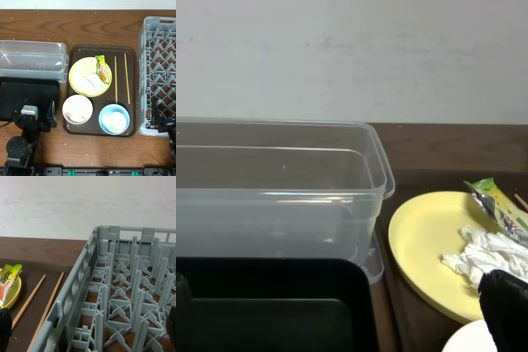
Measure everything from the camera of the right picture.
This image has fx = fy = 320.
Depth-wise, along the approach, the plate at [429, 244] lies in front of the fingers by 8 inches.
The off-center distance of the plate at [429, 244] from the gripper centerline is 4 inches to the right.
